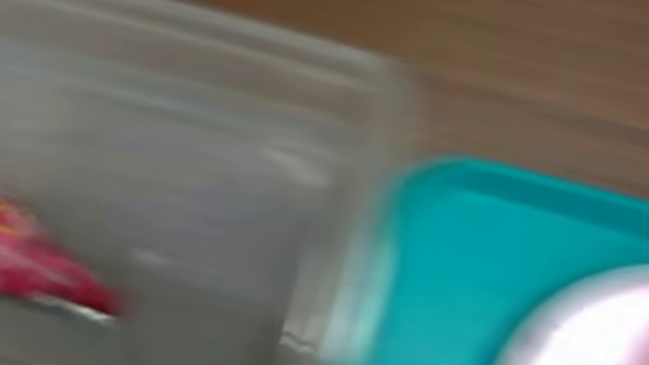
The tub located at (189, 43): more than 400 millimeters from the lens or not?
nope
Pixel (315, 197): more than 190 millimeters from the lens or not?
yep
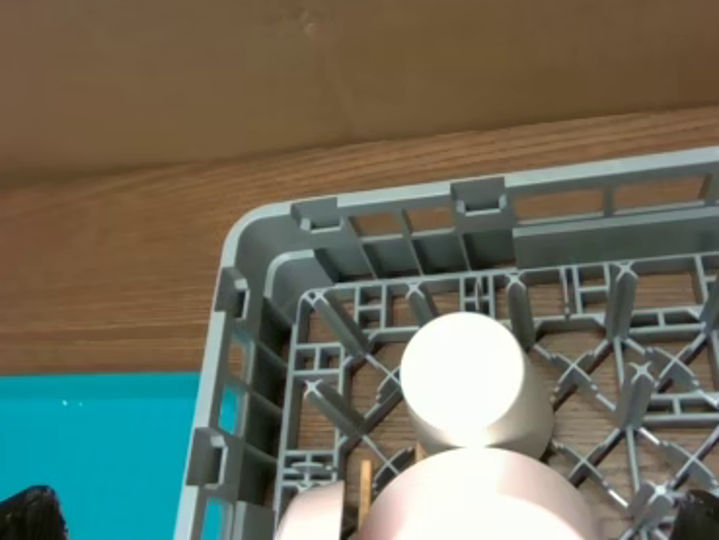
The wooden chopstick located at (365, 478): more than 200 millimeters from the lens or not?
yep
Pixel (453, 49): more than 1000 millimeters from the lens or not?
nope
